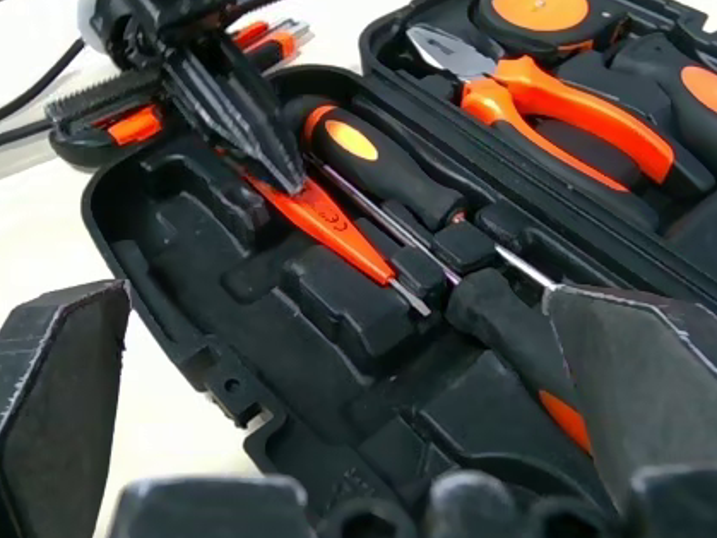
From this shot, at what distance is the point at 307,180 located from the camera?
27.0cm

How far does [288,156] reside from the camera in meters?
0.261

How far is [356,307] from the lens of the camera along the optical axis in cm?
23.8

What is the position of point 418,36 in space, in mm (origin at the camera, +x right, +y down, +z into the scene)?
(28, -108, 325)

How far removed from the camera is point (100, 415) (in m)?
0.082

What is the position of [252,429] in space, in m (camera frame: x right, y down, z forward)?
(-0.035, 0.053, 0.224)

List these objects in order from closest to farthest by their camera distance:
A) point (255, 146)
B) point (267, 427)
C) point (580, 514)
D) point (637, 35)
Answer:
1. point (580, 514)
2. point (267, 427)
3. point (255, 146)
4. point (637, 35)

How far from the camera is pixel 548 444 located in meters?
0.207

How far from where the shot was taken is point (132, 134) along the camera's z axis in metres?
0.305

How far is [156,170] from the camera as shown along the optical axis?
0.283 metres

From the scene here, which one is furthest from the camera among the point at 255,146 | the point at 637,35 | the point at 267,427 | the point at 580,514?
the point at 637,35

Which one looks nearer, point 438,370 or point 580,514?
point 580,514

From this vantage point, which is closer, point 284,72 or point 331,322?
point 331,322

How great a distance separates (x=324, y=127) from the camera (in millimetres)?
289

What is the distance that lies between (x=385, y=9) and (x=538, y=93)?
0.429 ft

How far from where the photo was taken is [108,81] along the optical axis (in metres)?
0.318

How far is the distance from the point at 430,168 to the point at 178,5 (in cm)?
11.4

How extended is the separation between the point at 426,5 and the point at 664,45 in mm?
109

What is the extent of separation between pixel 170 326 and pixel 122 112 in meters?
0.129

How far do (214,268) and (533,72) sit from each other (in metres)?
0.159

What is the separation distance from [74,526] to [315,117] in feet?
0.798

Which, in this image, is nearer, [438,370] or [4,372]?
[4,372]

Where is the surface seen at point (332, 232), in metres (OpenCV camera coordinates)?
(-0.009, -0.014, 0.253)
